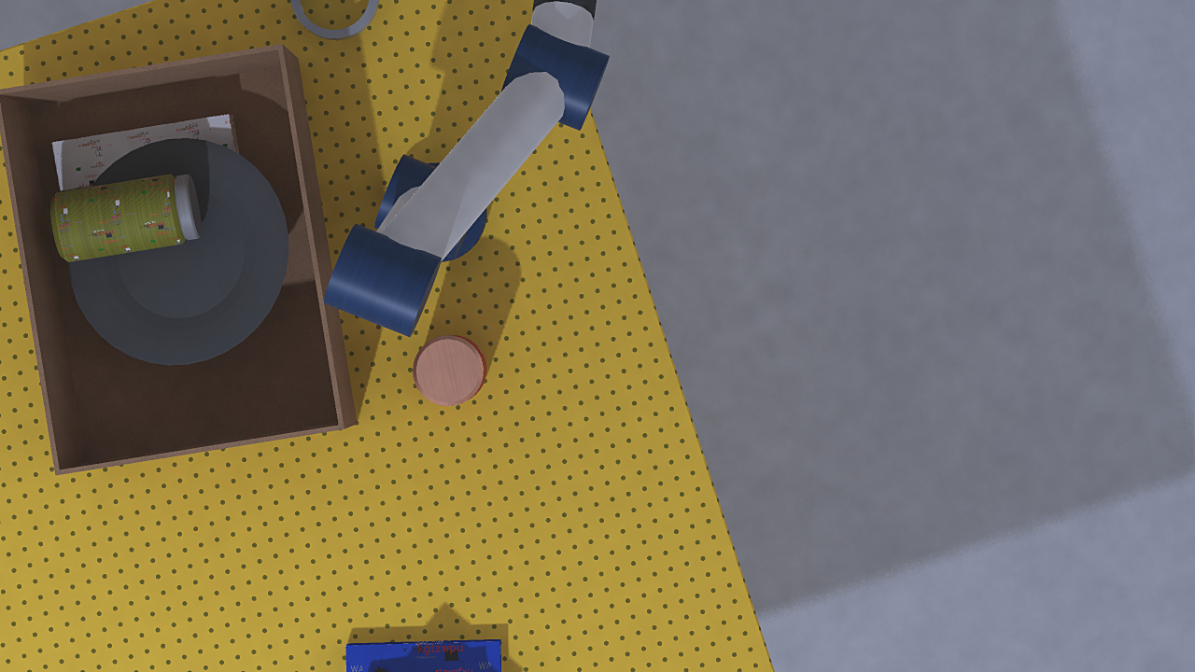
What is the real-world size of the jar at (x=125, y=217) at its longest? Answer: 0.15 m
Verify: width of the jar at (x=125, y=217) > 0.05 m? (Y/N) Answer: Y
For my lab report, what is the width of the can at (x=449, y=370)? Answer: 0.08 m
Please report the distance between the lens and the can at (x=449, y=370). Answer: 3.23 m
